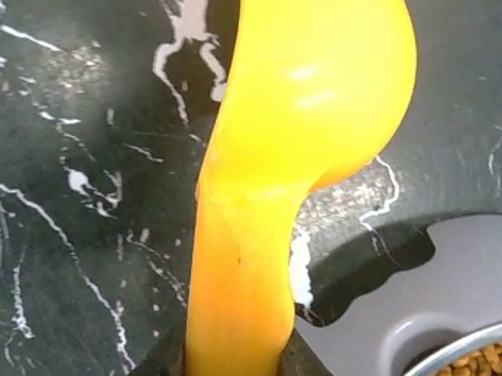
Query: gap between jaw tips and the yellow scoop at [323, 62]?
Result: 7.2 cm
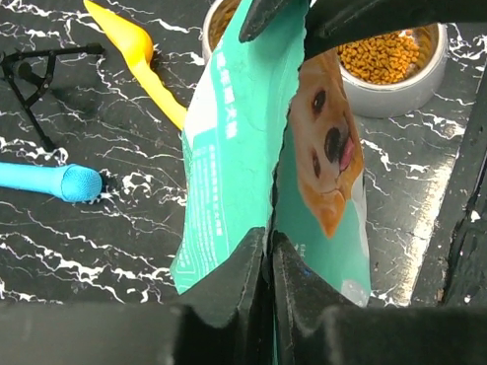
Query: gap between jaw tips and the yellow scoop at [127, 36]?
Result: 44.1 cm
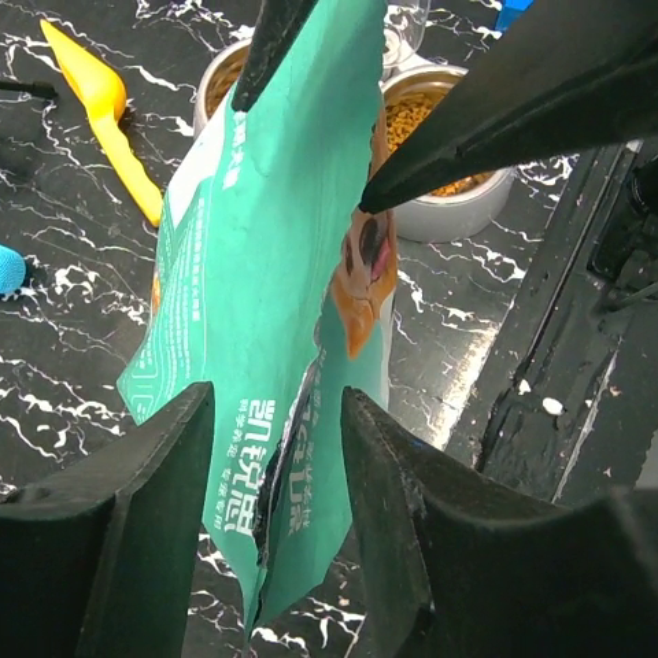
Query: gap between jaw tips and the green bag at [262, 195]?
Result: 7.2 cm
